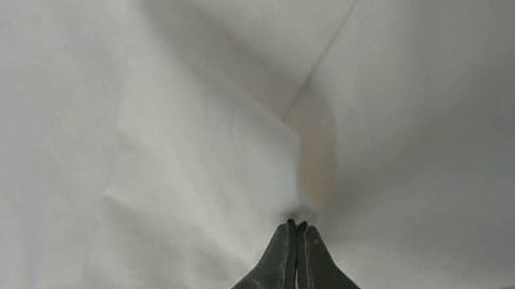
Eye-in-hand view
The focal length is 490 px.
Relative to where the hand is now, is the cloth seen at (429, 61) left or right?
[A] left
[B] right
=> [B] right
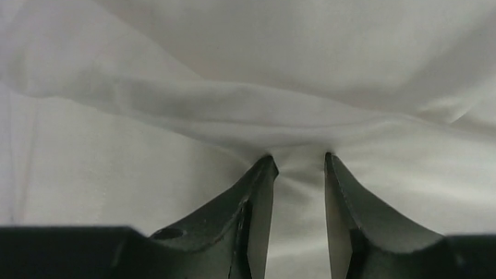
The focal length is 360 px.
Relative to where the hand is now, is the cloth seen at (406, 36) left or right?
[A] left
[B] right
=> [B] right
